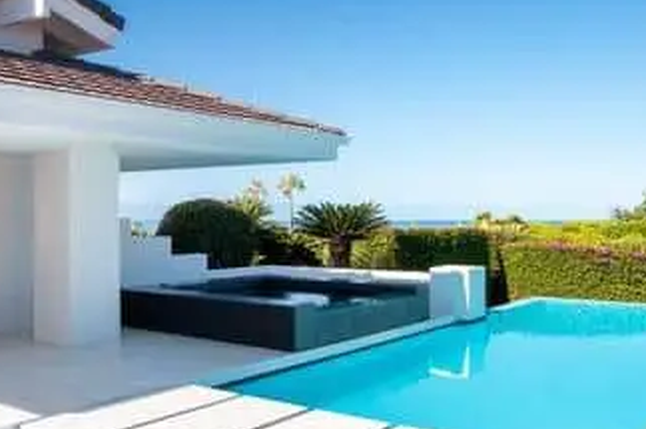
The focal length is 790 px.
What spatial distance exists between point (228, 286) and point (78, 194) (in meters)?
7.53

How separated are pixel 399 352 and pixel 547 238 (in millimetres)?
11979

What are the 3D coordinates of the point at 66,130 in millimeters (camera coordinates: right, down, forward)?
(-3899, -1272, 11931)

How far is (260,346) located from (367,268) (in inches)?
451

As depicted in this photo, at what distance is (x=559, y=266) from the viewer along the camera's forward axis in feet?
77.7

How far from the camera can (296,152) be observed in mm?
16914

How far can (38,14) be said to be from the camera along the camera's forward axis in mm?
15067

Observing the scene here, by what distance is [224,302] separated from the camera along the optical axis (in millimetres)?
14972

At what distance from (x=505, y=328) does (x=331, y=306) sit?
553 centimetres

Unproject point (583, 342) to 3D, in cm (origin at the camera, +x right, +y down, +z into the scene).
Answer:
(584, 287, 1772)

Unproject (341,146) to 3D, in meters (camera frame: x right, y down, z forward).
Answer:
(0.43, -1.56, 18.11)

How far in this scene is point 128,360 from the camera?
42.7 feet

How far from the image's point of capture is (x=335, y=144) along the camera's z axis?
17875 mm

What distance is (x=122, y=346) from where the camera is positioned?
14.3 metres

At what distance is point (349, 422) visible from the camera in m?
9.38

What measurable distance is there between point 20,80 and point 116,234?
437 centimetres

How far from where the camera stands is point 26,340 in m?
14.8
